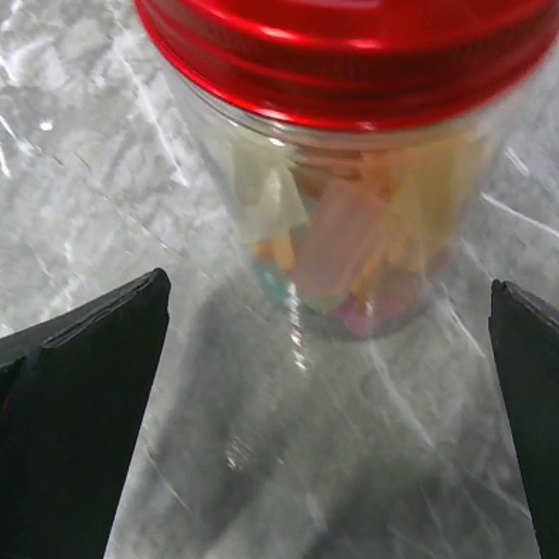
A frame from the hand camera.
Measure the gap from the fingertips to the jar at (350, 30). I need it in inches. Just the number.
3.9
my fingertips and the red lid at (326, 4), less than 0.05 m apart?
no
